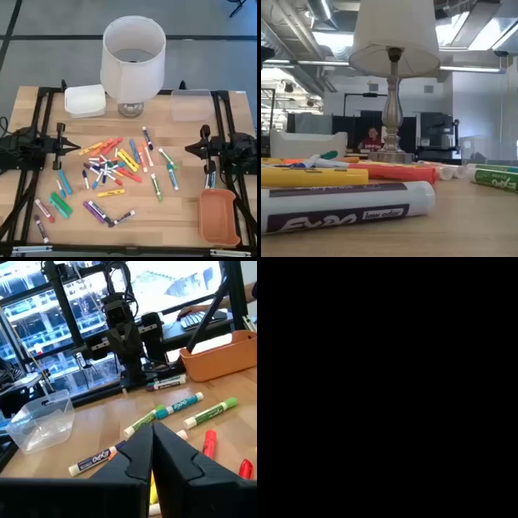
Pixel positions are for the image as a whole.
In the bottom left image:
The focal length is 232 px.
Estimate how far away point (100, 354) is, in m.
0.589
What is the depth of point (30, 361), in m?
3.104
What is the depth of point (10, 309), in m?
3.122
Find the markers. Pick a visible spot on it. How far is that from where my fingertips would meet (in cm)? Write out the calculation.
Where the fingertips would meet: pixel (152, 432), depth ≈ 11.0 cm
Markers: pixel (208, 412), depth ≈ 44.5 cm
Forward = object depth - fingertip depth = 44.5 - 11.0 = 33.5 cm
Right of the fingertips ≈ 13.7 cm
Down from the fingertips ≈ 2.1 cm
Total distance = √(forward² + right² + down²) = √(33.5² + 13.7² + 2.1²) = 36.3 cm
